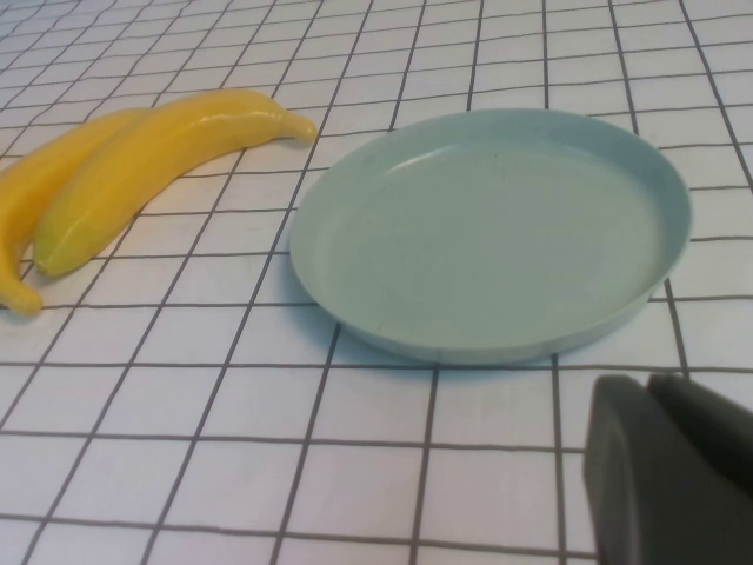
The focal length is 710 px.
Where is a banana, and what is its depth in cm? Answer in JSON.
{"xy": [192, 130], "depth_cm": 43.9}
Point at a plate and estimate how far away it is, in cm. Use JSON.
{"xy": [490, 236], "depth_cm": 36.3}
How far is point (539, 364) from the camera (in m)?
0.298
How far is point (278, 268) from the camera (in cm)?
38.1
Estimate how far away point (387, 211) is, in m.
0.395
